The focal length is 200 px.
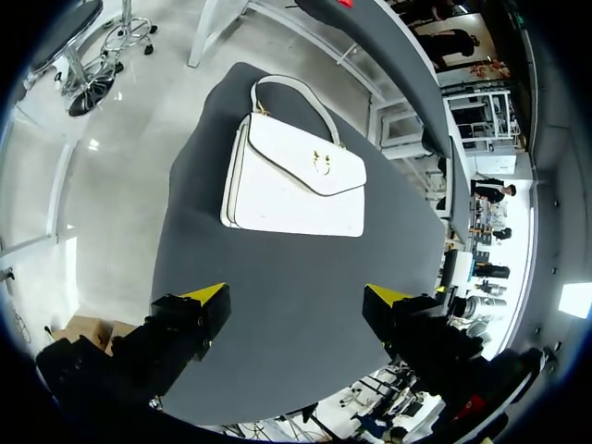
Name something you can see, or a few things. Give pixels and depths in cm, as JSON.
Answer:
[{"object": "bag", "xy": [296, 180], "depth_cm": 21.9}]

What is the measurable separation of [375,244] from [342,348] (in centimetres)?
27.0

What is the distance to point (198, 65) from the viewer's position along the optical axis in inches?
31.62

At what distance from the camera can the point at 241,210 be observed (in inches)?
7.14

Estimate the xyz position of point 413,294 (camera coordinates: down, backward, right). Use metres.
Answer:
(0.289, -0.622, 0.454)

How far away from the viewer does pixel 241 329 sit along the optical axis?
10.10 inches

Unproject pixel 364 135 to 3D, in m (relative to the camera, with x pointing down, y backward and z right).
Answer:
(-0.799, -1.648, 0.653)

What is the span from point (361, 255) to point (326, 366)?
288 mm

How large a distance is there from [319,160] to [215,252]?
17.4cm

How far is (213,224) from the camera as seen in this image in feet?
0.76

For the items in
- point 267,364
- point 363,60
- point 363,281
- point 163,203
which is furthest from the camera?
point 363,60

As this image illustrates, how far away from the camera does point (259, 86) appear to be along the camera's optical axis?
9.77 inches

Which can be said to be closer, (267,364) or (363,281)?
(267,364)

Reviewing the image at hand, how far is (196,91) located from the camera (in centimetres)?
83.7

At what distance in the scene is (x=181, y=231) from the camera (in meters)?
0.21

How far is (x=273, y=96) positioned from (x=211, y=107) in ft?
0.33

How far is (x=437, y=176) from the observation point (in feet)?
9.45

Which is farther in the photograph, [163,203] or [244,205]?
[163,203]
